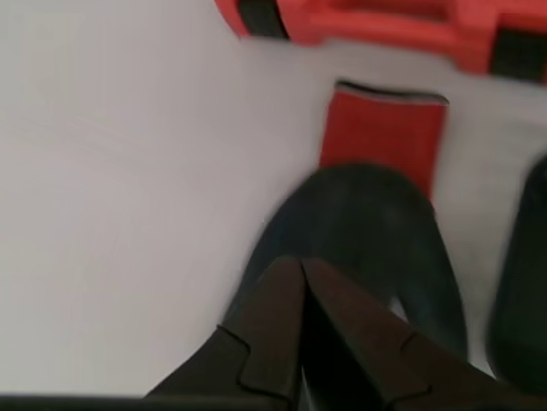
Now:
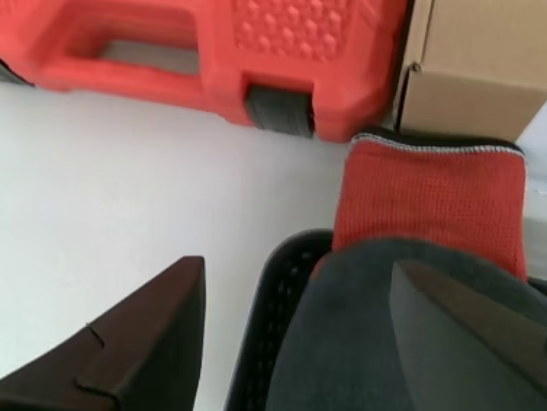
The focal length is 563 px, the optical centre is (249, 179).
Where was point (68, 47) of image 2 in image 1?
[332, 3]
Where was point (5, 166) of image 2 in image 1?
[256, 102]
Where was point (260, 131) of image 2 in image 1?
[485, 77]
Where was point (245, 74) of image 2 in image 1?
[501, 13]
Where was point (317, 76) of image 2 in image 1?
out of view
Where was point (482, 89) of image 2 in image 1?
out of view
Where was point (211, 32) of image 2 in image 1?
out of view
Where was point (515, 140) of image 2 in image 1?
out of view
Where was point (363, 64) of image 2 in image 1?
out of view
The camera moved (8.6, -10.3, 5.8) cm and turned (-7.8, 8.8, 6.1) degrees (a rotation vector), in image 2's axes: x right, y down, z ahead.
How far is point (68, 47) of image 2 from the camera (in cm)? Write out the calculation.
Match in image 1: (332, 3)
Lens distortion: small
Without the rotation = (332, 3) rotated by (7.8, -8.8, -6.1) degrees = (223, -87)
Parallax in x = 223 - 68 = 155 px
Pixels from centre = 223 - 249 = -26 px
Depth = (focal length * move right - pixels from centre * move ahead) / parallax = (563 * 8.6 - (-26) * 5.8) / 155 = (4841.8 - (-150.8)) / 155 = 4992.6 / 155 = 32.2 cm
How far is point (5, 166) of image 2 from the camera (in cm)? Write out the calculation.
Match in image 1: (256, 102)
Lens distortion: small
Without the rotation = (256, 102) rotated by (7.8, -8.8, -6.1) degrees = (155, 25)
Parallax in x = 155 - 5 = 150 px
Pixels from centre = 155 - 249 = -94 px
Depth = (focal length * move right - pixels from centre * move ahead) / parallax = (563 * 8.6 - (-94) * 5.8) / 150 = (4841.8 - (-545.2)) / 150 = 5387 / 150 = 35.9 cm
